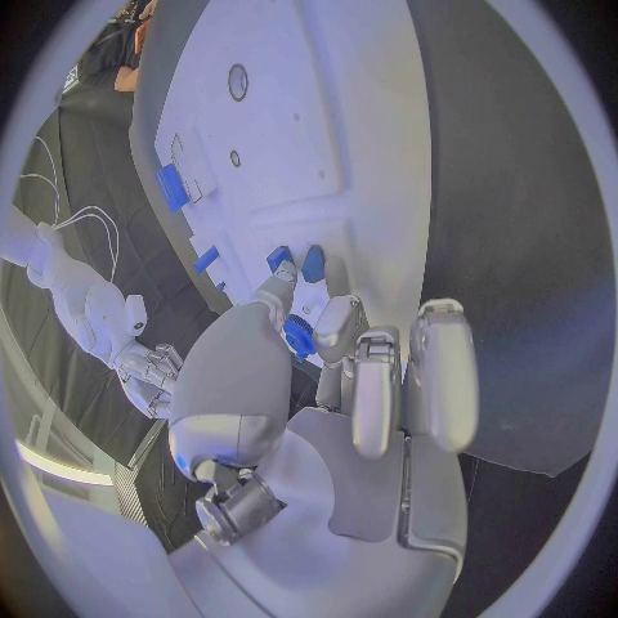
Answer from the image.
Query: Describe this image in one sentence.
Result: A wrist camera looks past a grey robot hand at a white panel with several small blue parts on it, with another robot arm off to the left.
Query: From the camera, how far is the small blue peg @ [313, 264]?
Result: 125mm.
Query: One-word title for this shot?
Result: Robotics
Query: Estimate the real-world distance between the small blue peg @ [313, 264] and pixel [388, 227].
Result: 56mm.
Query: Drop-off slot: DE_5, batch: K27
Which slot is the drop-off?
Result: The drop-off slot is DE_5.
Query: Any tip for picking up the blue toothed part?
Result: Grip it gently by its outer edge and keep the other fingers clear of the blue pieces next to it.
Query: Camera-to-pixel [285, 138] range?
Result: 90mm.
